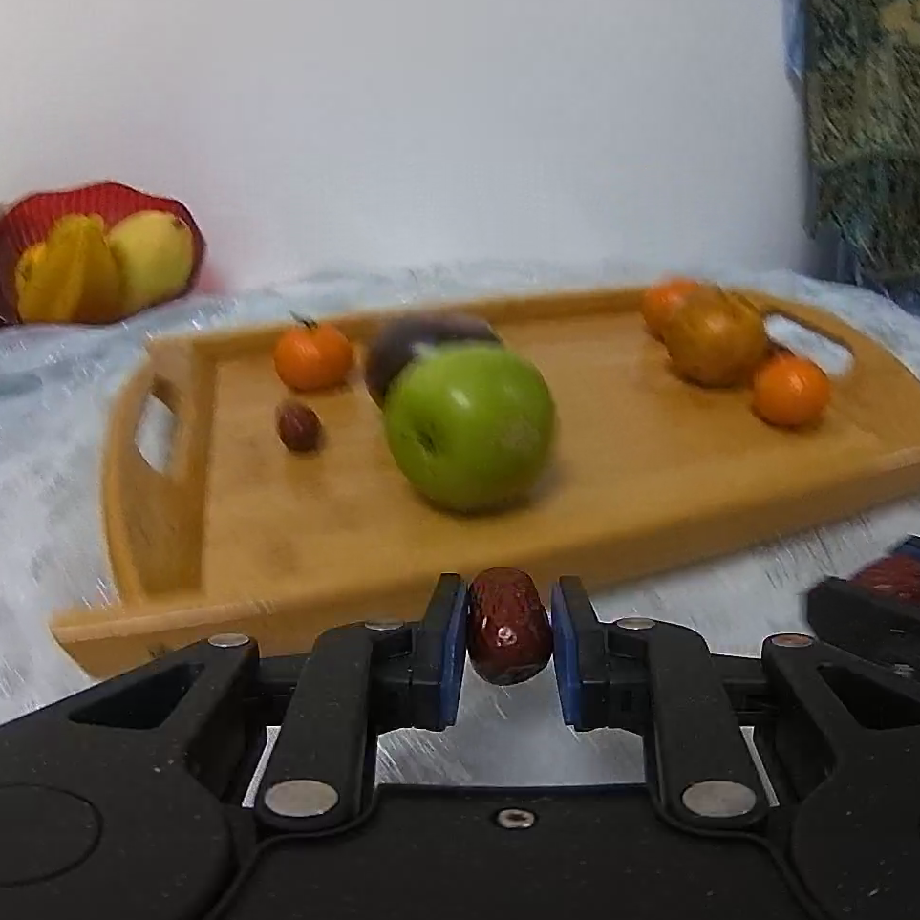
Would the bamboo tray at (255, 540) be on the left or right hand side of a person looking over the camera's shoulder?
Left.
Of the two upright gridlines in a rule-of-thirds overlay, which one, right or left, is more distant from the red bowl at (27, 224)?
Right.
